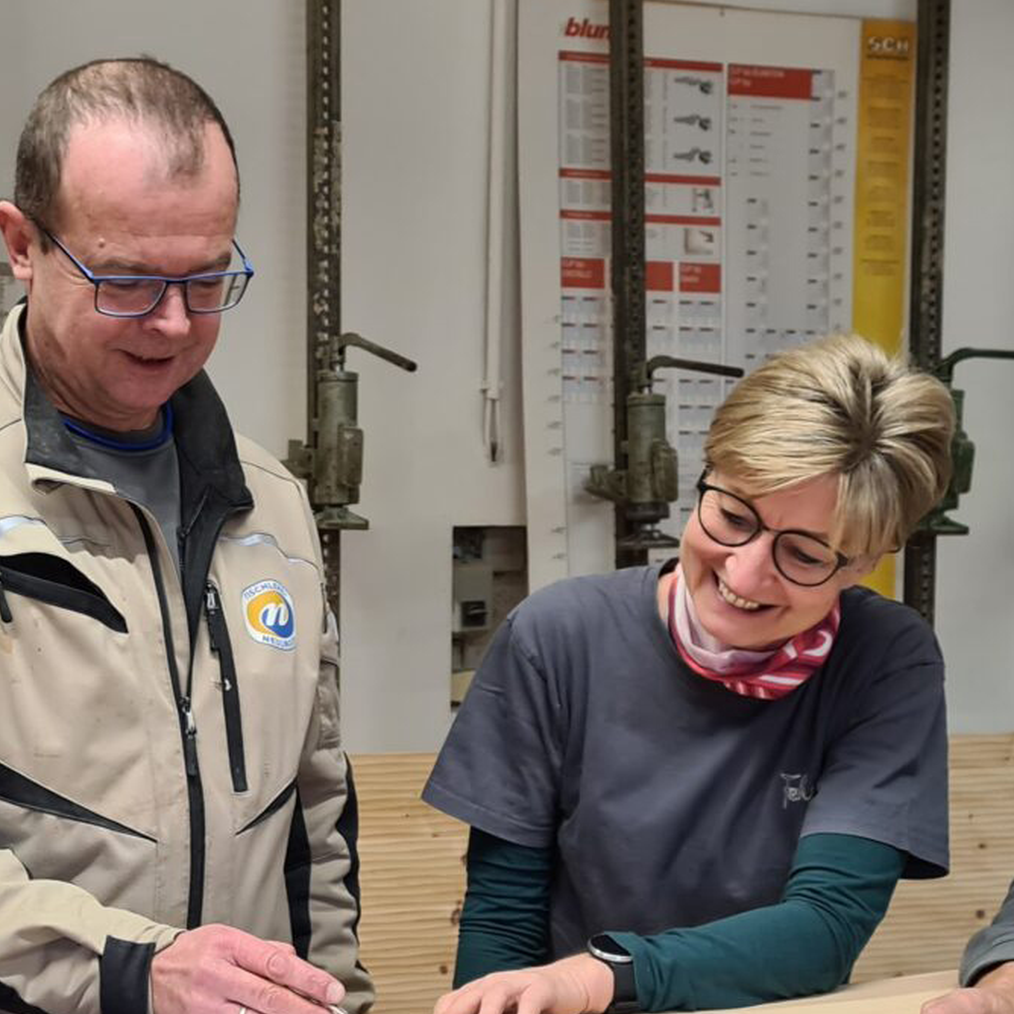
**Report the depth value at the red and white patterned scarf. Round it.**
170 cm

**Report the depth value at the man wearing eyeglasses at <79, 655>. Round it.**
155 cm

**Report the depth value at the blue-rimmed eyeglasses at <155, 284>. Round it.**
153 cm

